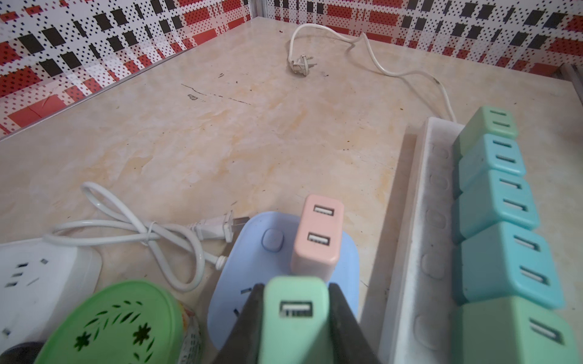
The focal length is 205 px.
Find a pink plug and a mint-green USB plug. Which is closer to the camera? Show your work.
Pink plug: at (316, 233), depth ≈ 11.7 cm
Mint-green USB plug: at (295, 311), depth ≈ 7.7 cm
Depths: 7.7 < 11.7
Answer: mint-green USB plug
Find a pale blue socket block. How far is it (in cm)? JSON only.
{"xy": [249, 240], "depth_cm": 16.3}
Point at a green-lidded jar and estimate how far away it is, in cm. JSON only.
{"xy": [115, 325], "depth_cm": 11.4}
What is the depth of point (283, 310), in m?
0.08
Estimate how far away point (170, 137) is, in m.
0.28
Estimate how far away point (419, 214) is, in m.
0.18
